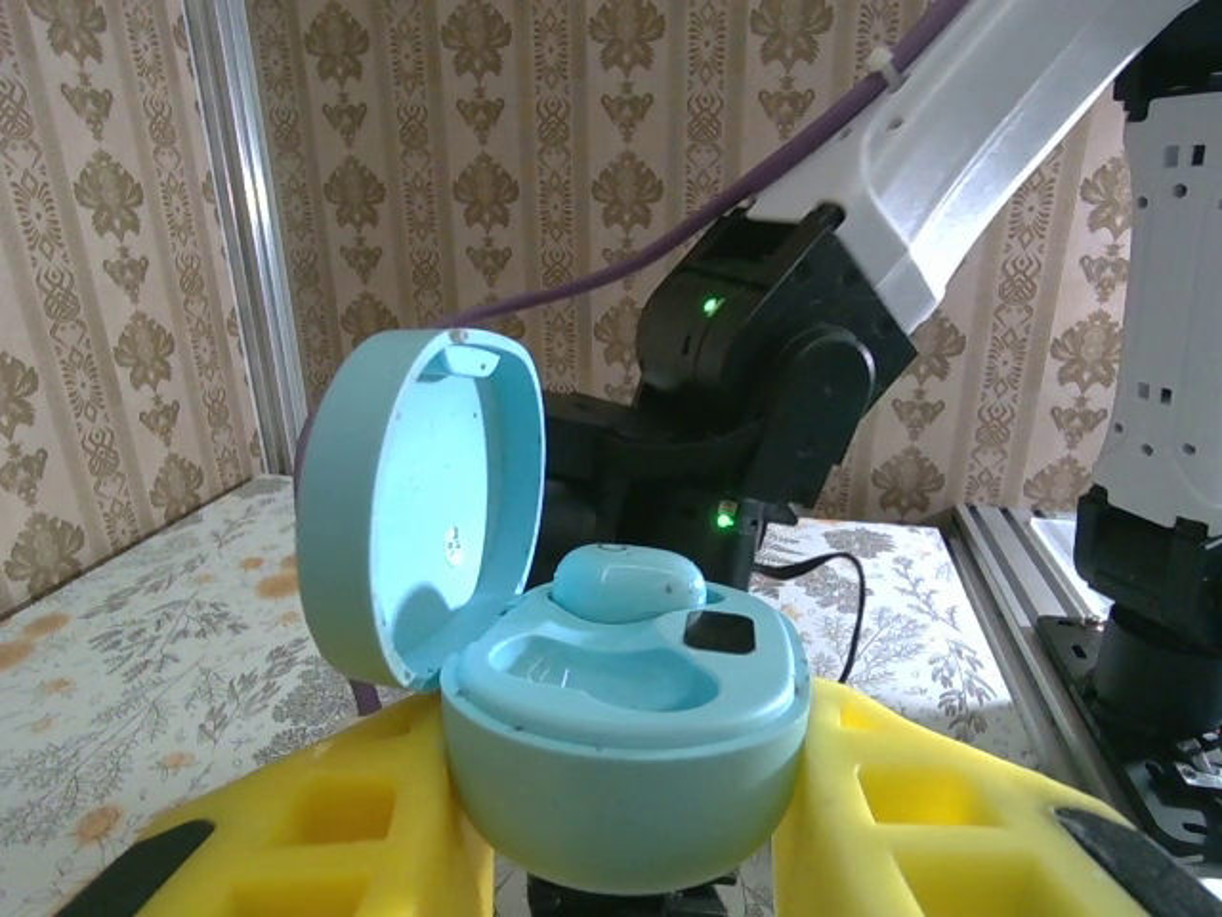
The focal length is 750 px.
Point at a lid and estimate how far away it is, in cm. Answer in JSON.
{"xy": [411, 497], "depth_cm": 9.0}
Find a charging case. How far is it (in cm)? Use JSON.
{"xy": [611, 736], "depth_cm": 6.3}
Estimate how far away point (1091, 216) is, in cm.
62.6
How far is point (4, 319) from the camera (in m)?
0.552
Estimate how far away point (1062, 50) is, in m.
0.237
